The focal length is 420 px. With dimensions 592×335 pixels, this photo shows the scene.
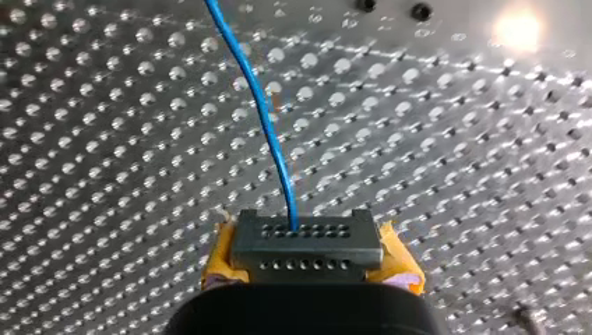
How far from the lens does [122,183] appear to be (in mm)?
298

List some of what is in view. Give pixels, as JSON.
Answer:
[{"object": "blue cable", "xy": [261, 113]}]

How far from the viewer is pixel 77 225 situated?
12.58 inches

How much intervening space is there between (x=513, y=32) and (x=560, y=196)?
0.108 metres

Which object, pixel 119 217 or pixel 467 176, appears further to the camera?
pixel 119 217

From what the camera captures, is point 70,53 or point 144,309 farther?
point 144,309

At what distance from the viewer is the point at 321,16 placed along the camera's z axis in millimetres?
236

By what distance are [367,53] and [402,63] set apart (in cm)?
2.1

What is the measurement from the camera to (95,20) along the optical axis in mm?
252

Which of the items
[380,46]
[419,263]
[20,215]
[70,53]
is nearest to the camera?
[380,46]

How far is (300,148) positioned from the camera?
0.271 m

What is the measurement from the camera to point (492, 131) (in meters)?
0.252

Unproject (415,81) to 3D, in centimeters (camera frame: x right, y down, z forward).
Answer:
(6.8, -5.7, 24.5)

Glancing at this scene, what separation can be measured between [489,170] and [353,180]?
0.084 metres

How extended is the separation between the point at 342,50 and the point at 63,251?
26.4 centimetres

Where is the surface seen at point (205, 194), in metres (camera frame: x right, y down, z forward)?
(-0.065, 0.011, 0.296)

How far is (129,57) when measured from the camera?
259 millimetres

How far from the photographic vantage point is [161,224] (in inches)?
12.23
